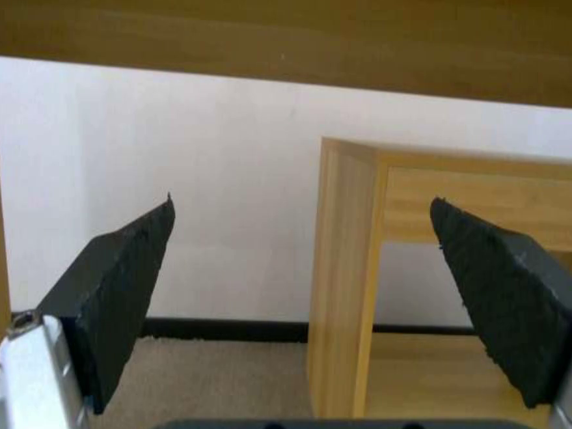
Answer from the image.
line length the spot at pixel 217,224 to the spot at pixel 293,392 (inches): 14
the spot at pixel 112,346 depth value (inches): 3
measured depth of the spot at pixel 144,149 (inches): 31
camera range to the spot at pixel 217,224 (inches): 32
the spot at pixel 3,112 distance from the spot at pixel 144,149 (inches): 14
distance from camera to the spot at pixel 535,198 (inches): 14
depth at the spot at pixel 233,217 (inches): 32
